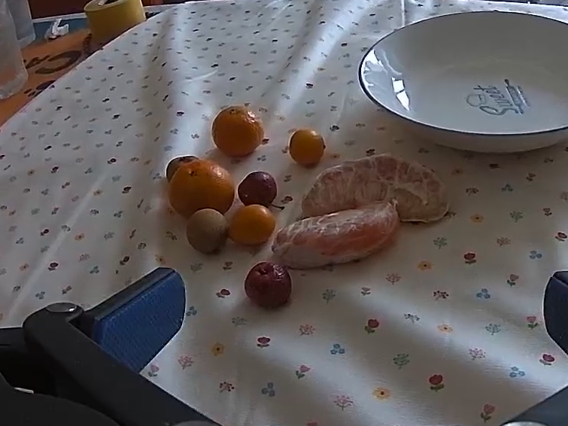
<question>If the red fruit located at [268, 281] stays put and the yellow tape roll is nudged sideways toward it, is the yellow tape roll nudged left or right? Format: JSON</question>
<answer>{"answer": "right"}</answer>
<question>To move the yellow tape roll away from the middle of the image, do I slide it right or left? Format: JSON</question>
<answer>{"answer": "left"}</answer>
<question>If the white bowl located at [472, 81] slid sideways at a constant speed, which way, right or left, would get it out of the photo sooner? Format: JSON</question>
<answer>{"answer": "right"}</answer>
<question>If the photo were a map with north at the top, would the red fruit located at [268, 281] be north of the yellow tape roll? Format: JSON</question>
<answer>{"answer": "no"}</answer>
<question>For someone facing the lens head-on, which arm, right or left, could reach the white bowl located at [472, 81] without crossing their body? Format: JSON</question>
<answer>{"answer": "left"}</answer>
